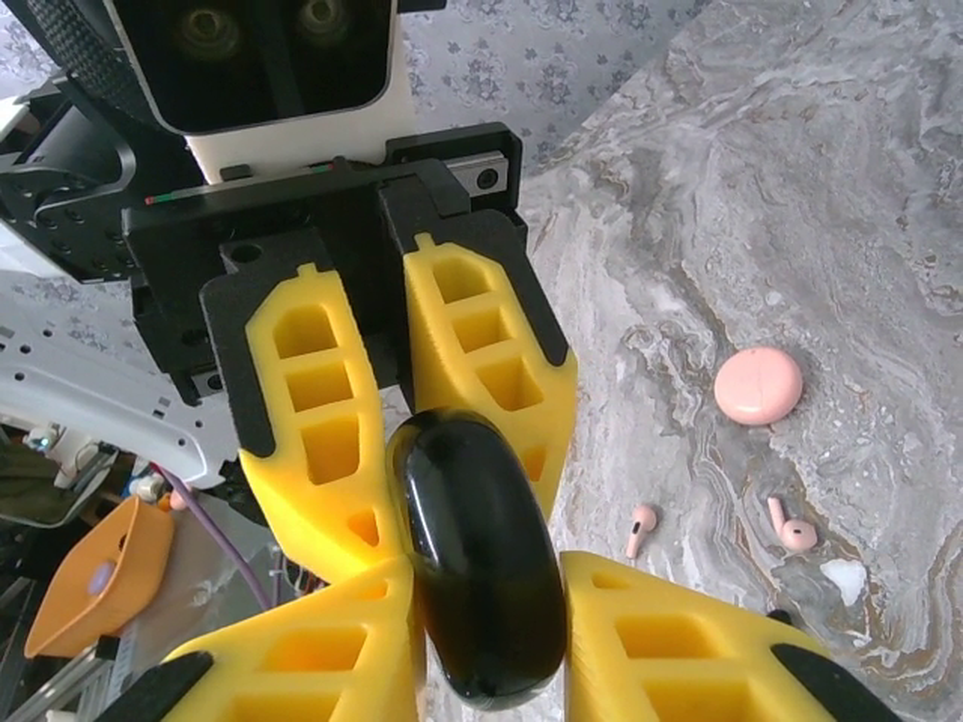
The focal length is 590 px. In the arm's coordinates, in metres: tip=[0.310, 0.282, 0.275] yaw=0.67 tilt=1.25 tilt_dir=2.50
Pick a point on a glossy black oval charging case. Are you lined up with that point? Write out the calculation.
Glossy black oval charging case: at (467, 512)
Going straight down, the gripper lands at: (490, 584)
Gap right in the picture ≈ 0.009 m, ignoring height (the point only appears left of the landing spot because of the viewpoint)
Gap up in the picture ≈ 0.003 m
Picture right, in the arm's axes = (cos(yaw), sin(yaw)) = (cos(0.67), sin(0.67)) = (0.784, 0.621)
Picture up, in the arm's axes = (-sin(yaw), cos(yaw)) = (-0.621, 0.784)
Move = gap right × picture right + gap up × picture up = 0.009 × (0.784, 0.621) + 0.003 × (-0.621, 0.784) = (0.005, 0.008) m
Target = tip + move = (0.310, 0.282) + (0.005, 0.008) = (0.315, 0.290) m
Length of the move = √(0.005² + 0.008²) = 0.009 m
Lined up (within 0.02 m)? 0.009 < 0.02, so yes
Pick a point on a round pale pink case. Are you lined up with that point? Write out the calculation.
Round pale pink case: at (757, 384)
Going straight down, the gripper lands at: (490, 584)
Gap right in the picture ≈ 0.019 m
Gap up in the picture ≈ 0.180 m
Picture right, in the arm's axes = (cos(yaw), sin(yaw)) = (cos(0.67), sin(0.67)) = (0.784, 0.621)
Picture up, in the arm's axes = (-sin(yaw), cos(yaw)) = (-0.621, 0.784)
Move = gap right × picture right + gap up × picture up = 0.019 × (0.784, 0.621) + 0.180 × (-0.621, 0.784) = (-0.097, 0.153) m
Target = tip + move = (0.310, 0.282) + (-0.097, 0.153) = (0.213, 0.435) m
Length of the move = √((-0.097)² + 0.153²) = 0.181 m
Lined up (within 0.02 m)? 0.181 ≥ 0.02, so no
